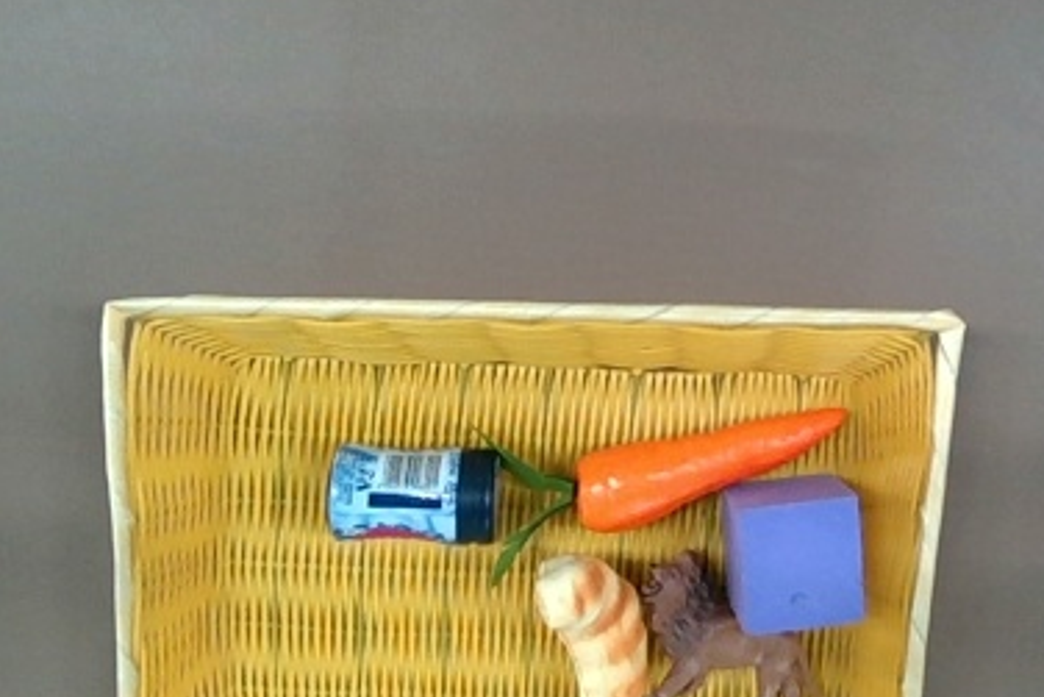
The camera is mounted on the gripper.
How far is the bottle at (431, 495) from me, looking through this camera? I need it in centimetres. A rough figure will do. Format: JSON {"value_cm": 51}
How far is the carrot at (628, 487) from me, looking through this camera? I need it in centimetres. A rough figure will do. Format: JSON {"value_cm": 52}
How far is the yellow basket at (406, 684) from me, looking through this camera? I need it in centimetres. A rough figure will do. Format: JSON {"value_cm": 57}
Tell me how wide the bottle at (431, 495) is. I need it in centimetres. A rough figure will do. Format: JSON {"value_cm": 4}
